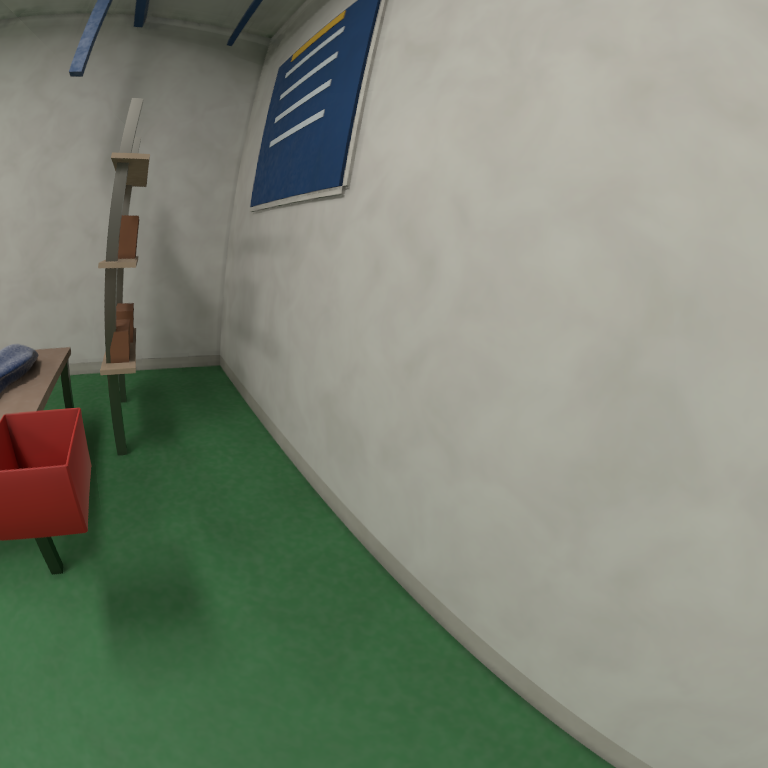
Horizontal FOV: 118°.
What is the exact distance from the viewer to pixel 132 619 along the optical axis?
1014 mm

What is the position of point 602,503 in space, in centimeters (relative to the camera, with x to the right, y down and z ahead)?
(56.9, 31.1, 82.1)

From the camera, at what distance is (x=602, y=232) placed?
0.770 metres

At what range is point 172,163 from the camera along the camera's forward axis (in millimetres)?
2855

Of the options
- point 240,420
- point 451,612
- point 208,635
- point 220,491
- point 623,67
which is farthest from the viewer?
point 240,420

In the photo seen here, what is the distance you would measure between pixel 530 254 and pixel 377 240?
746mm

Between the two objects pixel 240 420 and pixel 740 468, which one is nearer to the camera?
pixel 740 468

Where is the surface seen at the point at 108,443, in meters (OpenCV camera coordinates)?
(-1.910, 0.412, 2.070)

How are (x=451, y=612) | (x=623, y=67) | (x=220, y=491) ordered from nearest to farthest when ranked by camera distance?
(x=623, y=67), (x=451, y=612), (x=220, y=491)

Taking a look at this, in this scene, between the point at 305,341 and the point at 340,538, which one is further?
the point at 305,341

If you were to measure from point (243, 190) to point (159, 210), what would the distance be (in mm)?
899

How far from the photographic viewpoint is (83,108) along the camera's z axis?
79.81 inches

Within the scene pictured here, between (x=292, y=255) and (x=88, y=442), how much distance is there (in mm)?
1930

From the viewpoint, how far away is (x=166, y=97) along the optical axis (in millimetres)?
2496

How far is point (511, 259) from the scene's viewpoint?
3.292 feet

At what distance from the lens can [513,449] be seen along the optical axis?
1.050 m

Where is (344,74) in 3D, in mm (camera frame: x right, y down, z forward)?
(-222, -1739, 1580)

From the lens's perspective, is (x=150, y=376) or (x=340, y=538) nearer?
(x=340, y=538)

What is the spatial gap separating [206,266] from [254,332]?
1338mm

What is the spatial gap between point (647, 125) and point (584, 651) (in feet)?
4.852

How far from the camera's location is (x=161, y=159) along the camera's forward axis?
2.770 metres

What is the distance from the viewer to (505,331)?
1047 mm

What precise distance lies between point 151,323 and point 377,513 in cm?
318.8
